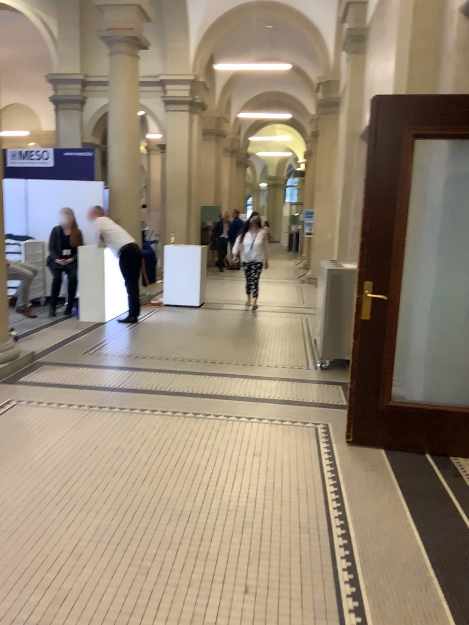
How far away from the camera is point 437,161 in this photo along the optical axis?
359cm

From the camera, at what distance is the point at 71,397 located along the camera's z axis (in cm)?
415

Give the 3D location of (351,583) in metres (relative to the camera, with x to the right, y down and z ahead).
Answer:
(0.47, 1.11, 2.08)

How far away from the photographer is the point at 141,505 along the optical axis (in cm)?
261

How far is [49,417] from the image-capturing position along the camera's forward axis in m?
3.65

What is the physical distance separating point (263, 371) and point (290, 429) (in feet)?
4.05

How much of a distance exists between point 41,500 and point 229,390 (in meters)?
2.06

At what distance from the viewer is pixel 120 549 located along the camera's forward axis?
2248mm

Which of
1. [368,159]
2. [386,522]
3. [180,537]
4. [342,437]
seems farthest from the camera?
[342,437]

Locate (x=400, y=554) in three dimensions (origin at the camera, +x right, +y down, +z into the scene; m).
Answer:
(0.73, 1.09, 2.27)

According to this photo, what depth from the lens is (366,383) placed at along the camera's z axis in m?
3.26

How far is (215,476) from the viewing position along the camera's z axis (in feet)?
9.64

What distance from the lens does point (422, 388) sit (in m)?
3.54

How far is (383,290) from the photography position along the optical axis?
3182 millimetres

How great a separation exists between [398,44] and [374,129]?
1409mm

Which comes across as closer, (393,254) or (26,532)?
(26,532)

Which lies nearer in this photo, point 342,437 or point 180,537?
point 180,537

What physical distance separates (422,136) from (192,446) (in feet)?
7.67

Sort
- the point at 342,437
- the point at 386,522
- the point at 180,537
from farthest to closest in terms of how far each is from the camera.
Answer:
the point at 342,437 > the point at 386,522 > the point at 180,537

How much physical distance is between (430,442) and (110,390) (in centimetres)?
251

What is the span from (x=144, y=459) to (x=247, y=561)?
109 centimetres

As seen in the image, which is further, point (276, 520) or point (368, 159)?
point (368, 159)

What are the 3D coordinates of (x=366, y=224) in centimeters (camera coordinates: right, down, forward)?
(81, -49, 315)
